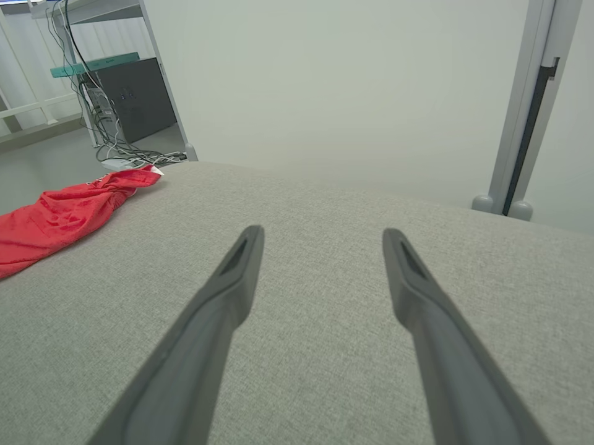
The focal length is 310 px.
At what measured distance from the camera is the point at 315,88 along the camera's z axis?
700mm

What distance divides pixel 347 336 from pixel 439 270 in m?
0.108

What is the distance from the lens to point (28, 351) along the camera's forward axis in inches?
10.51

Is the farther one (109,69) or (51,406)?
(109,69)

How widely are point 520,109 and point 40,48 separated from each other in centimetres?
355.3

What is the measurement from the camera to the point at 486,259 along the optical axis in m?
0.269

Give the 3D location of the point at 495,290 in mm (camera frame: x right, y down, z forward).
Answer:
(164, 57, 234)

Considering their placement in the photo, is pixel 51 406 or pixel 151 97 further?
pixel 151 97

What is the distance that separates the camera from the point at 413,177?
0.661 m

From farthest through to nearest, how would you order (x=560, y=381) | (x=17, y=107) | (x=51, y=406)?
(x=17, y=107), (x=51, y=406), (x=560, y=381)

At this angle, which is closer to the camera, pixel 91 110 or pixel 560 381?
pixel 560 381

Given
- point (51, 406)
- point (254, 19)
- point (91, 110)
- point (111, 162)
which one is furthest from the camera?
point (91, 110)

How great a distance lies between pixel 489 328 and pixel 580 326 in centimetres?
6.7

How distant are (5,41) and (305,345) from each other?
351.7 cm

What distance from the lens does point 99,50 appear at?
2.272m

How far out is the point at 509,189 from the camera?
0.561 m

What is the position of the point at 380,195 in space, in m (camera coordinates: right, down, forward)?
(0.118, -0.039, 0.417)

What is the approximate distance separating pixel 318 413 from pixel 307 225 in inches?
8.02

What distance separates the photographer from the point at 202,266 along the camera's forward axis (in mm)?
312

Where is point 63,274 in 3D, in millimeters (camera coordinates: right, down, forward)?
(-253, 57, 346)

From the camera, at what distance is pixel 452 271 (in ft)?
0.848

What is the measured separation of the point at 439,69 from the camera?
0.525 metres

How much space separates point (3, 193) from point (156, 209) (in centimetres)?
200.4
